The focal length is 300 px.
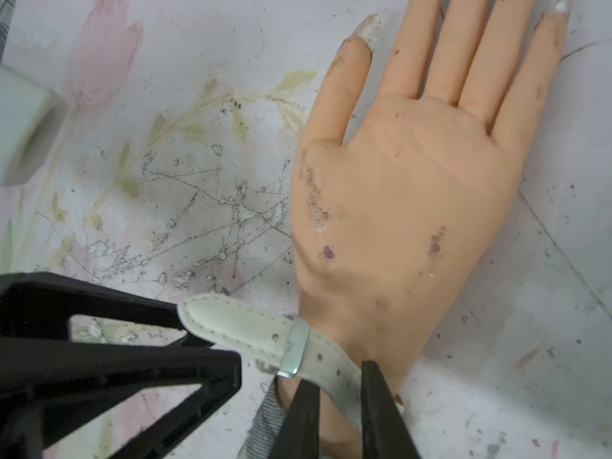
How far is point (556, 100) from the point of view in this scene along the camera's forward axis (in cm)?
11.1

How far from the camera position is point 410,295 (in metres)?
0.104

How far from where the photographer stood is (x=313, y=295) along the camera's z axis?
11.4 cm

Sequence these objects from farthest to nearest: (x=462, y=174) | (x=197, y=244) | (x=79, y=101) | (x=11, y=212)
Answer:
(x=11, y=212) > (x=79, y=101) > (x=197, y=244) > (x=462, y=174)

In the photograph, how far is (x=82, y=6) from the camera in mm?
327

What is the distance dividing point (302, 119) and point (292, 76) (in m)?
0.028

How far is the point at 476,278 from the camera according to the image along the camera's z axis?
0.125 meters

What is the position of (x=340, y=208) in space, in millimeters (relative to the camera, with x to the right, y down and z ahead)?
(14, -7, 112)

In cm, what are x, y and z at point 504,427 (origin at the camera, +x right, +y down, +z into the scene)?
(8.1, 7.4, 11.8)

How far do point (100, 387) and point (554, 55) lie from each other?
0.600ft

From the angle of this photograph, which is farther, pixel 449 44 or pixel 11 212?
pixel 11 212

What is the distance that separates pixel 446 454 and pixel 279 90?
19.6 centimetres

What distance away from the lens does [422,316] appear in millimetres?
105

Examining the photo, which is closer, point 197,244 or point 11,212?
point 197,244

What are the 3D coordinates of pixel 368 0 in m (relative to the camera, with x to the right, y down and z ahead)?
(0.035, -0.119, 0.158)

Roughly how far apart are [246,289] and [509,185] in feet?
0.490

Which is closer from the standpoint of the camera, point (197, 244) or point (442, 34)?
point (442, 34)

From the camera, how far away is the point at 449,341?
13.0 centimetres

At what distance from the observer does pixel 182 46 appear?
9.38 inches

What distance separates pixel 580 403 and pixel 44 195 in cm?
44.3

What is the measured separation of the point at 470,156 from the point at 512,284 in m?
0.056

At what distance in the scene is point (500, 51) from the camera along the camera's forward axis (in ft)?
0.336

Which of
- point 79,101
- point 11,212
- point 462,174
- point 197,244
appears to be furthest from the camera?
point 11,212
